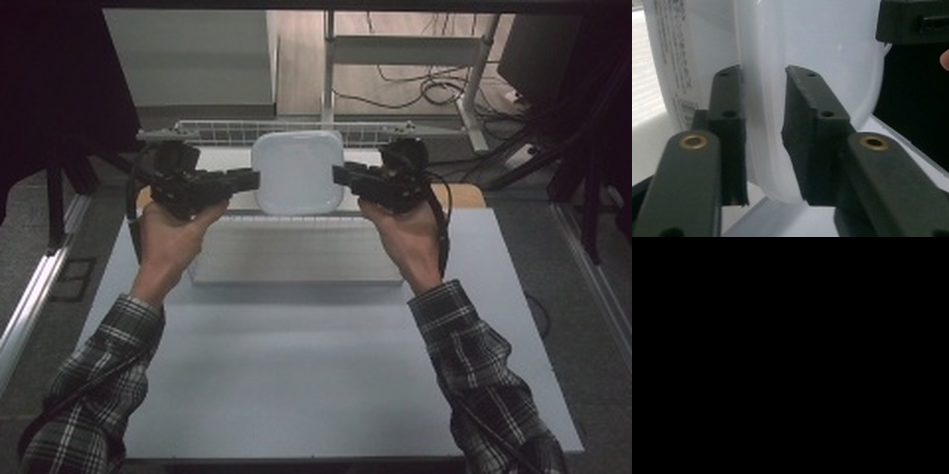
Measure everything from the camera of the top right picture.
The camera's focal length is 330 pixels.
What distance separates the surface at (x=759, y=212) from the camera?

Approximately 15.9 inches

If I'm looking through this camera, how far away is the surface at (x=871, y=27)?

Approximately 7.6 inches

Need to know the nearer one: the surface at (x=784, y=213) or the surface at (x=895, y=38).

The surface at (x=895, y=38)

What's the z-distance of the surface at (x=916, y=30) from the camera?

Approximately 7.1 inches

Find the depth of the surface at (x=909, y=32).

Approximately 7.1 inches

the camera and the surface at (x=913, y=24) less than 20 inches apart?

Yep

